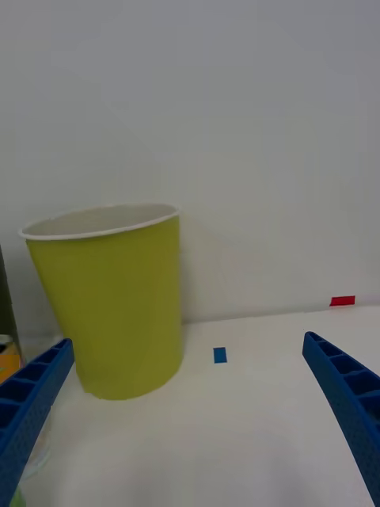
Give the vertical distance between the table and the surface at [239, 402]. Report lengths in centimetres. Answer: roughly 0.0 centimeters
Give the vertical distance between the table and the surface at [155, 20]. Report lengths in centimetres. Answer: roughly 47.5 centimeters
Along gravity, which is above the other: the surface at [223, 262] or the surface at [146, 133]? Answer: the surface at [146, 133]
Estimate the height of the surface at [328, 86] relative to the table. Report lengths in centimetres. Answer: roughly 37.2 centimeters
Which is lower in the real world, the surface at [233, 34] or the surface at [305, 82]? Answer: the surface at [305, 82]
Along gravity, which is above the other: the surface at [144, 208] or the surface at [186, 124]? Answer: the surface at [186, 124]
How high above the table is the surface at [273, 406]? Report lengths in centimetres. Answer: roughly 0.0 centimeters
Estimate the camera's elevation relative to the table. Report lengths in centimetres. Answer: roughly 29.6 centimeters
